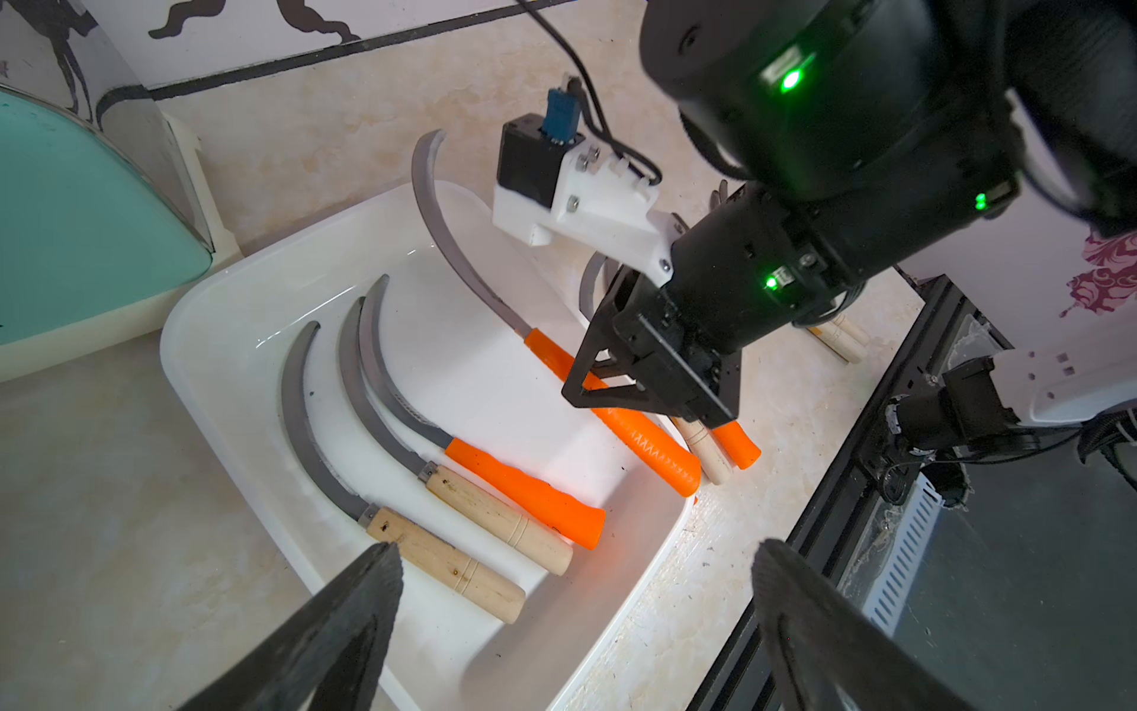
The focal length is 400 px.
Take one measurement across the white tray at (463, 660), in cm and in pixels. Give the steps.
Real size ≈ 34.6 cm
Edge pixels: (239, 262), (593, 658)
Size in the image = √((593 - 239)² + (658 - 262)²) = 531 px
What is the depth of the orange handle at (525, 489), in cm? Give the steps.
Real size ≈ 14.5 cm
Edge pixels: (448, 446), (601, 532)
Size in the image = √((601 - 448)² + (532 - 446)²) = 176 px
Depth = focal length · real size / size in the image = 400 · 14.5 / 176 = 33.0 cm
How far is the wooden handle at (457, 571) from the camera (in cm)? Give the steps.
Real size ≈ 12.5 cm
Edge pixels: (374, 519), (520, 610)
Size in the image = √((520 - 374)² + (610 - 519)²) = 172 px
Depth = focal length · real size / size in the image = 400 · 12.5 / 172 = 29.1 cm
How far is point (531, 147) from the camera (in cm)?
17.2
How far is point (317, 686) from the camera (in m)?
0.075
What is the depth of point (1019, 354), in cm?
37.4
